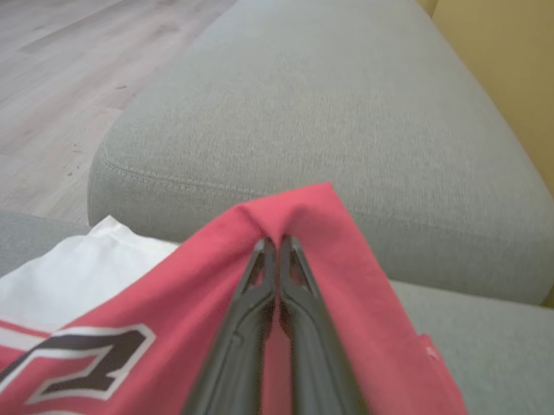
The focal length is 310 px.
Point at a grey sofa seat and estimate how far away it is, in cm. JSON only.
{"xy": [322, 91], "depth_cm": 40.4}
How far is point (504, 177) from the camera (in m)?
0.349
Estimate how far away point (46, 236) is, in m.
0.218
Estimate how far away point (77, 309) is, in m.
0.171
